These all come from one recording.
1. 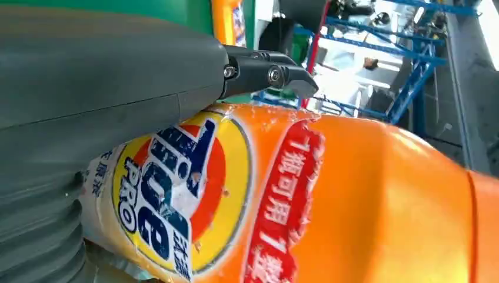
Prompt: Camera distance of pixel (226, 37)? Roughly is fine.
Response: 55cm

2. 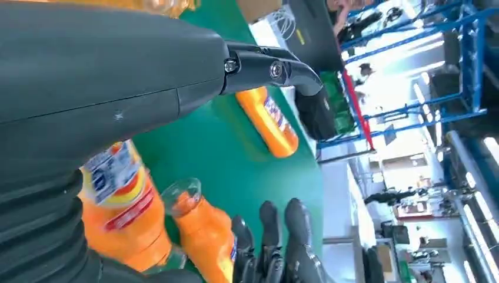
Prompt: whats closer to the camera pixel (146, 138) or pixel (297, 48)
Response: pixel (146, 138)

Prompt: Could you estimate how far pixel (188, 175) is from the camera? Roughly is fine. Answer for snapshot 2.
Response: 40cm

